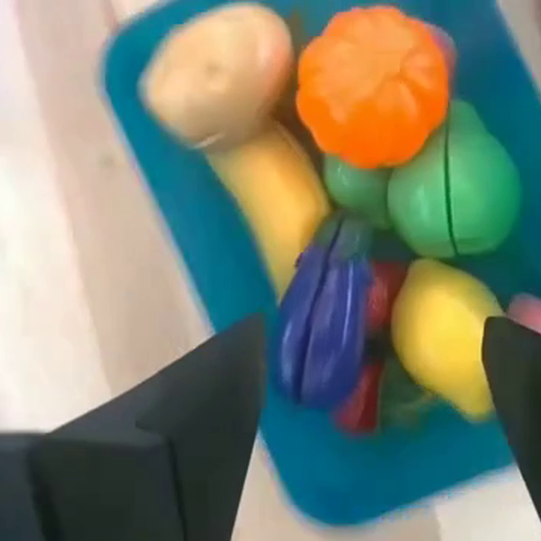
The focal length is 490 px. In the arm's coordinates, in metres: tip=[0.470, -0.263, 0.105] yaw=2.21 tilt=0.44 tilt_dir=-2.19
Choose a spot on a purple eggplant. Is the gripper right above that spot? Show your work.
Purple eggplant: at (326, 314)
Where the gripper would land: (383, 329)
Offset right in the picture ≈ -0.019 m
Offset up in the picture ≈ 0.005 m
Picture right, in the arm's axes = (cos(yaw), sin(yaw)) = (cos(2.21), sin(2.21)) = (-0.597, 0.803)
Picture up, in the arm's axes = (-sin(yaw), cos(yaw)) = (-0.803, -0.597)
Move = offset right × picture right + offset up × picture up = -0.019 × (-0.597, 0.803) + 0.005 × (-0.803, -0.597) = (0.007, -0.018) m
New position = tip + move = (0.470, -0.263) + (0.007, -0.018) = (0.477, -0.281) m
Length of the move = √(0.007² + (-0.018)²) = 0.019 m
Lined up (within 0.02 m)? 0.019 < 0.02, so yes
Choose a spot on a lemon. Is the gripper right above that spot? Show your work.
Lemon: at (450, 338)
Where the gripper would land: (383, 329)
Offset right in the picture ≈ 0.023 m
Offset up in the picture ≈ -0.003 m
Picture right, in the arm's axes = (cos(yaw), sin(yaw)) = (cos(2.21), sin(2.21)) = (-0.597, 0.803)
Picture up, in the arm's axes = (-sin(yaw), cos(yaw)) = (-0.803, -0.597)
Move = offset right × picture right + offset up × picture up = 0.023 × (-0.597, 0.803) + (-0.003) × (-0.803, -0.597) = (-0.011, 0.020) m
New position = tip + move = (0.470, -0.263) + (-0.011, 0.020) = (0.459, -0.243) m
Length of the move = √((-0.011)² + 0.020²) = 0.023 m
Lined up (within 0.02 m)? 0.023 ≥ 0.02, so no
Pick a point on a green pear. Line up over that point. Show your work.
Green pear: at (457, 190)
Where the gripper would land: (383, 329)
Offset right in the picture ≈ 0.026 m
Offset up in the picture ≈ 0.048 m
Picture right, in the arm's axes = (cos(yaw), sin(yaw)) = (cos(2.21), sin(2.21)) = (-0.597, 0.803)
Picture up, in the arm's axes = (-sin(yaw), cos(yaw)) = (-0.803, -0.597)
Move = offset right × picture right + offset up × picture up = 0.026 × (-0.597, 0.803) + 0.048 × (-0.803, -0.597) = (-0.054, -0.008) m
New position = tip + move = (0.470, -0.263) + (-0.054, -0.008) = (0.416, -0.271) m
Length of the move = √((-0.054)² + (-0.008)²) = 0.055 m
Lined up to begin with (within 0.02 m)? 0.055 ≥ 0.02, so no
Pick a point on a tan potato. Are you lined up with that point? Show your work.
Tan potato: at (215, 74)
Where the gripper would land: (383, 329)
Offset right in the picture ≈ -0.053 m
Offset up in the picture ≈ 0.086 m
Picture right, in the arm's axes = (cos(yaw), sin(yaw)) = (cos(2.21), sin(2.21)) = (-0.597, 0.803)
Picture up, in the arm's axes = (-sin(yaw), cos(yaw)) = (-0.803, -0.597)
Move = offset right × picture right + offset up × picture up = -0.053 × (-0.597, 0.803) + 0.086 × (-0.803, -0.597) = (-0.037, -0.094) m
New position = tip + move = (0.470, -0.263) + (-0.037, -0.094) = (0.433, -0.357) m
Length of the move = √((-0.037)² + (-0.094)²) = 0.101 m
Lined up (within 0.02 m)? 0.101 ≥ 0.02, so no
